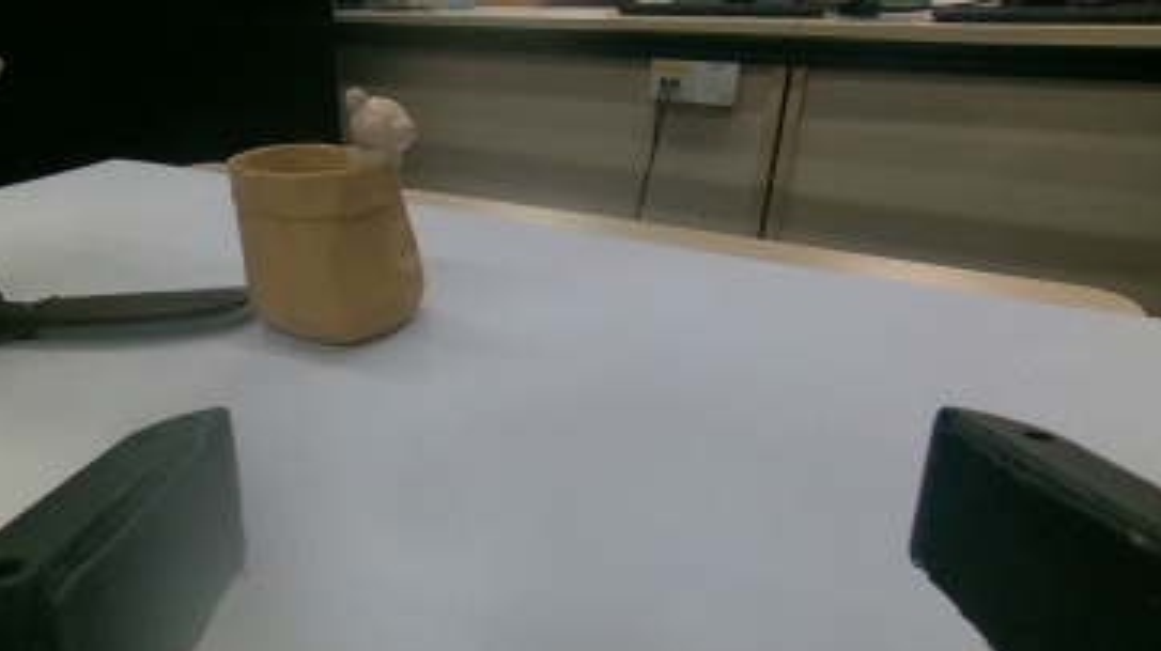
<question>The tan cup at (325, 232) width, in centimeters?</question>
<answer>7.4</answer>
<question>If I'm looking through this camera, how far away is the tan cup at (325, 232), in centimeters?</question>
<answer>29.6</answer>
